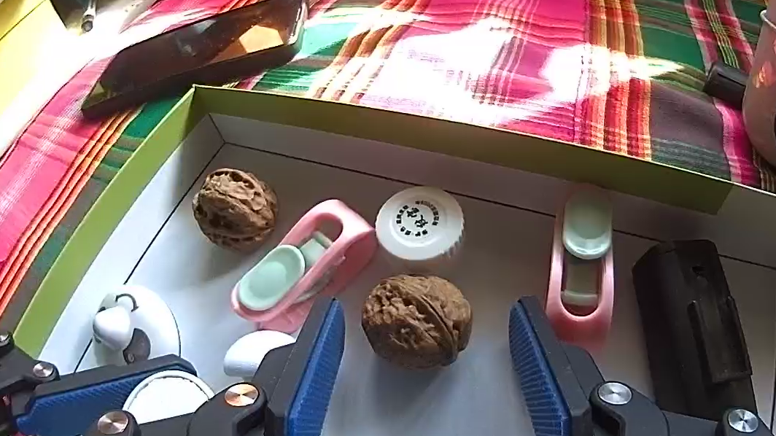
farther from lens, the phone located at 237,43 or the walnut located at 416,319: The phone.
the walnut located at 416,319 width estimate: 2.9 cm.
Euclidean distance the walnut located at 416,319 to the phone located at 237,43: 20.5 cm.
